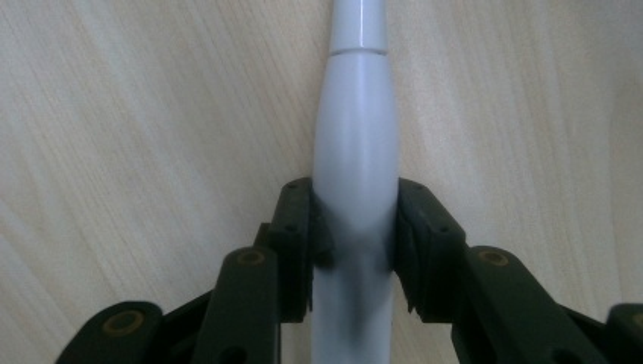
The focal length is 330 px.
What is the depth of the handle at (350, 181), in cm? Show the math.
Physical size ≈ 2.2 cm
Edge pixels: (313, 181), (397, 182)
Size in pixels = √((397 - 313)² + (182 - 181)²) = 84 px
Depth = focal length · physical size / size in pixels = 330 · 2.2 / 84 = 8.6 cm
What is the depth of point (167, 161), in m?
0.109
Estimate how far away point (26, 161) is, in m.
0.108
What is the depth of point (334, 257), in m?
0.085
